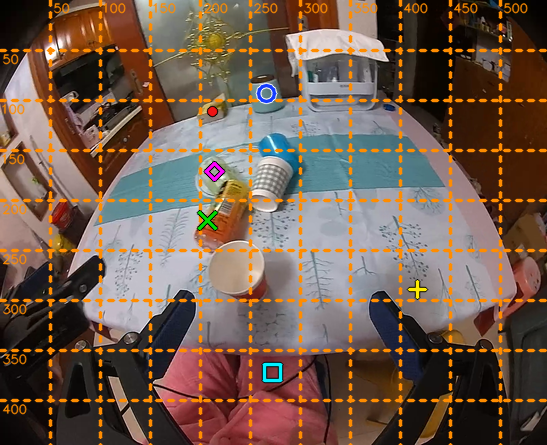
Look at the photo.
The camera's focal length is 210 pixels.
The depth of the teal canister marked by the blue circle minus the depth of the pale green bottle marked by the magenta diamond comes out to 22.8 cm.
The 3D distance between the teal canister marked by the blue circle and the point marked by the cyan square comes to 82.2 cm.
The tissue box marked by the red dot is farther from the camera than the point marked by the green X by 37.7 cm.
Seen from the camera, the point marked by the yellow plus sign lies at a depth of 27.7 cm.
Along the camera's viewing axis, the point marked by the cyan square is 30.3 cm out.
